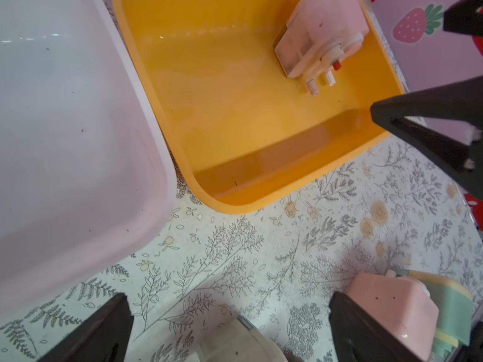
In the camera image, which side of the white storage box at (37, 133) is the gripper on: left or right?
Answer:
Right
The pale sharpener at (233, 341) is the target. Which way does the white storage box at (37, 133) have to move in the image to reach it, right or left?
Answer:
Right
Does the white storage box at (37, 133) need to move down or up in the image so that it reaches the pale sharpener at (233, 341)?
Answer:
Down
